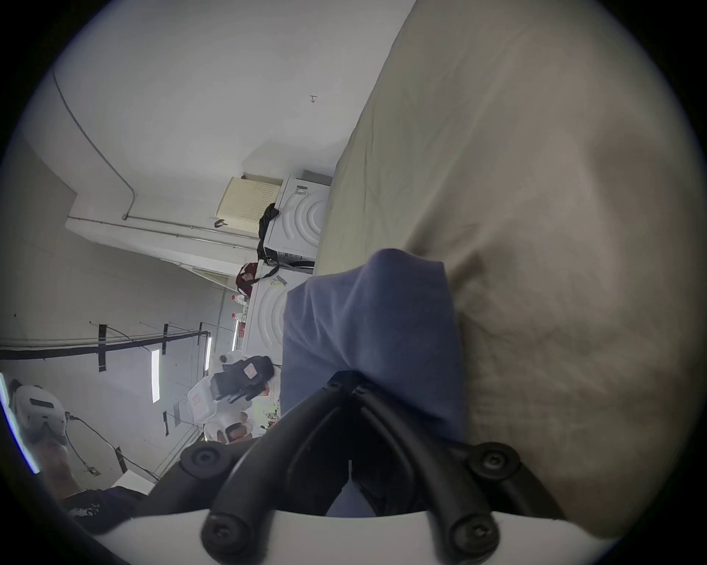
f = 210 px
Is point (x=359, y=159) at a shallower depth than point (x=261, y=154)? Answer: yes
Point (x=426, y=278): more than 20 centimetres from the lens or not? Answer: no
Could you estimate how far point (x=399, y=372) is from the camera? Answer: 7.6 centimetres
I'd like the distance from the camera to point (x=326, y=154). Answer: 121.4 centimetres
What's farther from the viewpoint: point (x=372, y=313) or point (x=220, y=297)? Answer: point (x=220, y=297)
